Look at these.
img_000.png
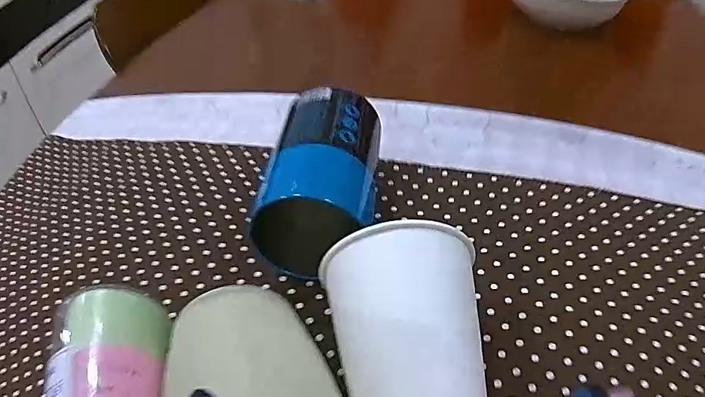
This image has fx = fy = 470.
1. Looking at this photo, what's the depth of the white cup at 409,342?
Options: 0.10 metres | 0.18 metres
0.18 metres
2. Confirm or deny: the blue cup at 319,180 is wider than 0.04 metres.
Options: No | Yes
Yes
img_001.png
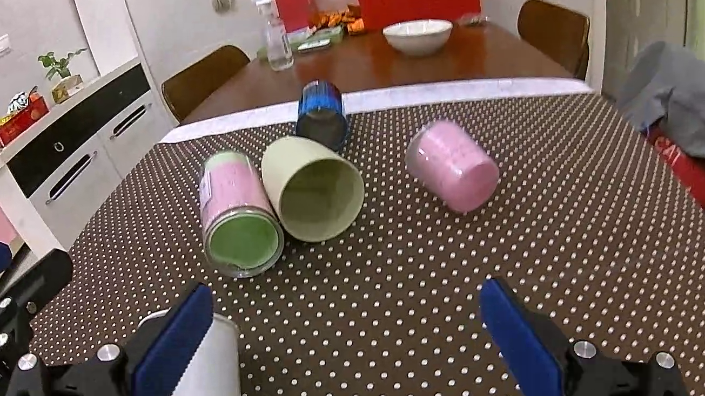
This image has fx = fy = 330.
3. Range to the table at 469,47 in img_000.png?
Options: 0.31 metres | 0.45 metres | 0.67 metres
0.45 metres
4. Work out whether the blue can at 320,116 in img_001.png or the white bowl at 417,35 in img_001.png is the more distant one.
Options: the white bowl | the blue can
the white bowl
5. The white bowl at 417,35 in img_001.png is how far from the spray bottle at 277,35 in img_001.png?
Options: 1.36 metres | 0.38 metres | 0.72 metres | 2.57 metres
0.38 metres
